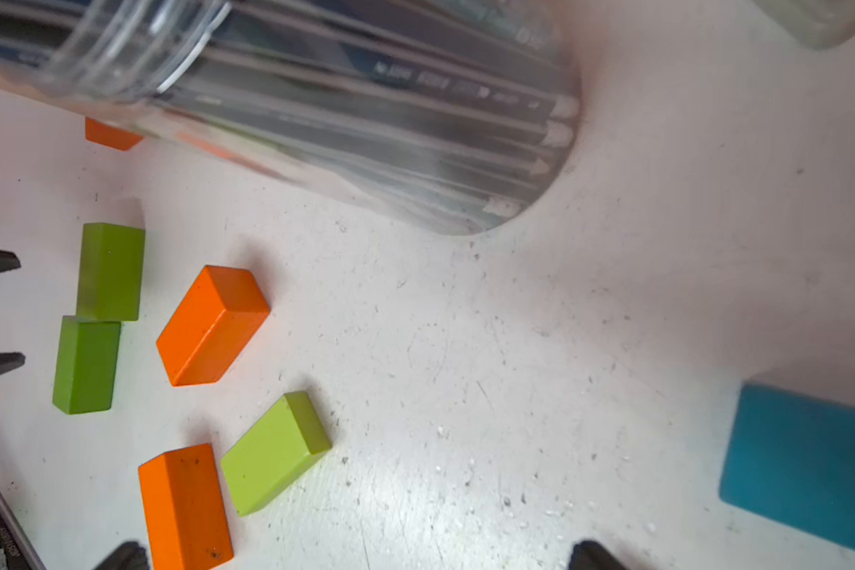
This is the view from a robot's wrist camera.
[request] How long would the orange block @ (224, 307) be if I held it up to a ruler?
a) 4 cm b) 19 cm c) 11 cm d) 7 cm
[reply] d) 7 cm
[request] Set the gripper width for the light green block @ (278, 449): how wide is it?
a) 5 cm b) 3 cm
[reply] b) 3 cm
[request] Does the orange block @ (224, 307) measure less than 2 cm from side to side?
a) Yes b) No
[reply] b) No
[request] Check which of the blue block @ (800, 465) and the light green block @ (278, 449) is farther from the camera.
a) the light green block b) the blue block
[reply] a) the light green block
